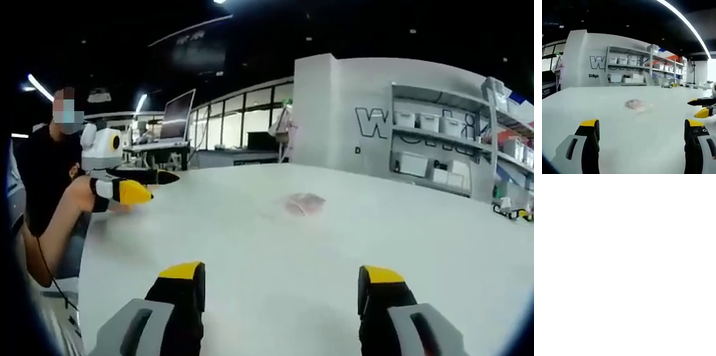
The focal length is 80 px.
1. I need the actual distance from the spot at (675, 47) to the spot at (648, 152), not the on-screen one. (in metres) Leave out the unit.
4.74
2. At what distance from the camera does the spot at (675, 78) appear? (in metres) Leave out the unit.
3.65
3. For the log: distance between the white table at (655, 145) and the spot at (675, 78)? (in metres) Leave out the unit.
4.37
4. what is distance between the spot at (627, 47) and the spot at (629, 76)
(in metres) Leave out the unit.
1.08
